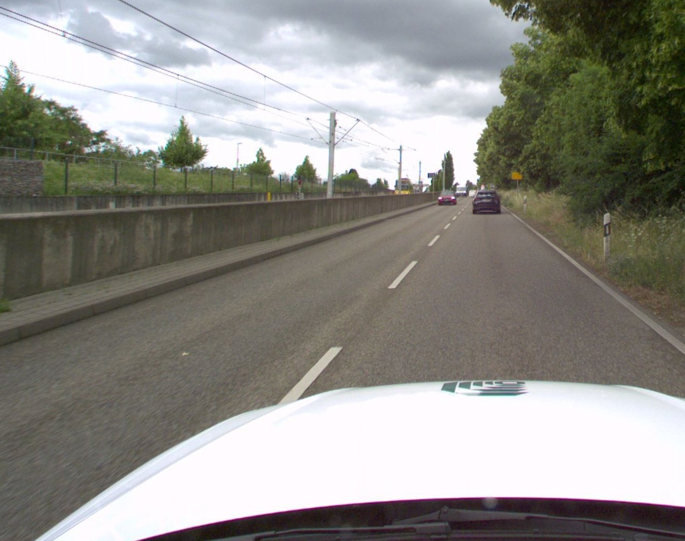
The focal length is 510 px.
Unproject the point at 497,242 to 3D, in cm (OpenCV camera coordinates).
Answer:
(444, -73, 1414)

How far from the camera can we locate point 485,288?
25.7ft

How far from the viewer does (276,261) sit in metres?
12.1

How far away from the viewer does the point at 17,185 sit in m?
20.0

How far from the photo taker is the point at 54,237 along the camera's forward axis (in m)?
8.26

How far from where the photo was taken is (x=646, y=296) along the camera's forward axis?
6.60 metres

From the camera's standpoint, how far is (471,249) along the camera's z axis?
12597 mm

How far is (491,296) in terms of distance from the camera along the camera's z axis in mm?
7242

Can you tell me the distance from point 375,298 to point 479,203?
23331mm

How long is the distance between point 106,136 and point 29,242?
60187 mm

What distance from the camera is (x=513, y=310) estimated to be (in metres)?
6.33

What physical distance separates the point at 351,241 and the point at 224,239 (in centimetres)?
431

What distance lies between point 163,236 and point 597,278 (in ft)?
25.8

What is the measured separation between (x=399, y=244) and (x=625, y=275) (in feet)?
24.5

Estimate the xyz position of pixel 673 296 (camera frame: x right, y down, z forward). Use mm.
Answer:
(4672, 452, 6533)

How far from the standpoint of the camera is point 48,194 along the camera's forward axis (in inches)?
835

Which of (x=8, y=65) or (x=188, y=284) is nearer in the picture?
(x=188, y=284)

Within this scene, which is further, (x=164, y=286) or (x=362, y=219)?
(x=362, y=219)

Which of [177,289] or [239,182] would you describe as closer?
[177,289]

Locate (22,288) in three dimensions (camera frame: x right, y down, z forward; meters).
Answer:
(-3.87, 0.13, 7.91)

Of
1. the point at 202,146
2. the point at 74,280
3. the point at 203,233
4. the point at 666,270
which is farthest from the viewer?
the point at 202,146

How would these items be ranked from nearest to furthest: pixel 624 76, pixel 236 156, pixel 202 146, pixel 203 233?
pixel 624 76 < pixel 203 233 < pixel 202 146 < pixel 236 156

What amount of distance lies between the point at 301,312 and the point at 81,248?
3.73 m
